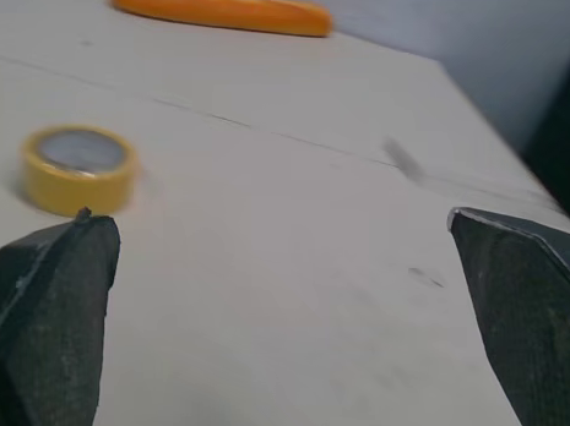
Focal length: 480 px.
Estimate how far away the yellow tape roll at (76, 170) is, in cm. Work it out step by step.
Actual span ≈ 4.7 cm
Endpoints: (24, 173), (136, 167)
Span in pixels = √((136 − 24)² + (173 − 167)²) = 112 px
Depth = focal length × actual span ÷ span in pixels = 480 × 4.7 ÷ 112 = 20.1 cm
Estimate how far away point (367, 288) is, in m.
0.209
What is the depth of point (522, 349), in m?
0.073
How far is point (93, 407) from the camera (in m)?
0.081
